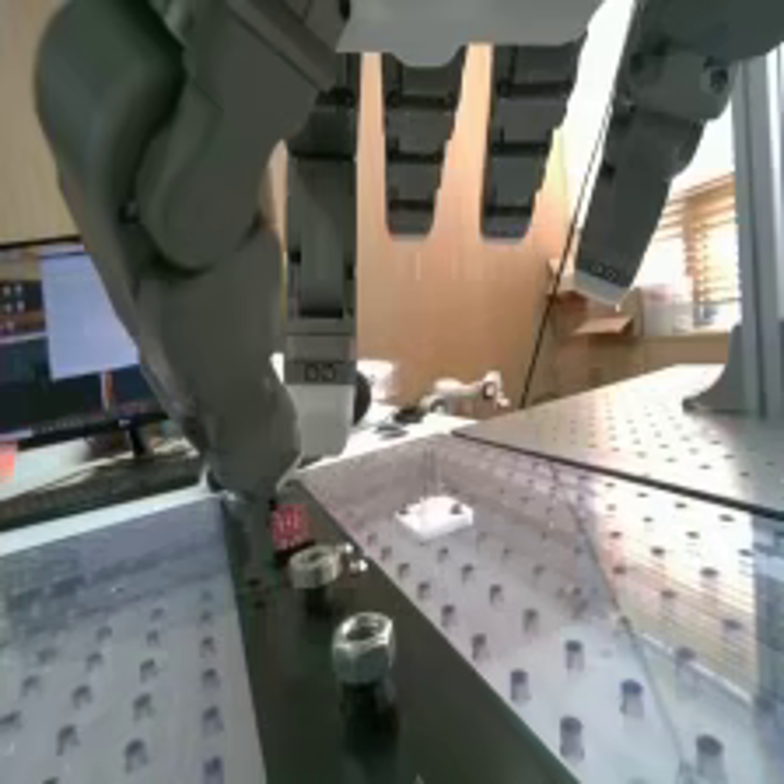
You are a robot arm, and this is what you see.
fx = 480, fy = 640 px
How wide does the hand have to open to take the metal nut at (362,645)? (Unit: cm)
2 cm.

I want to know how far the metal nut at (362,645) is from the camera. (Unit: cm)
15 cm.

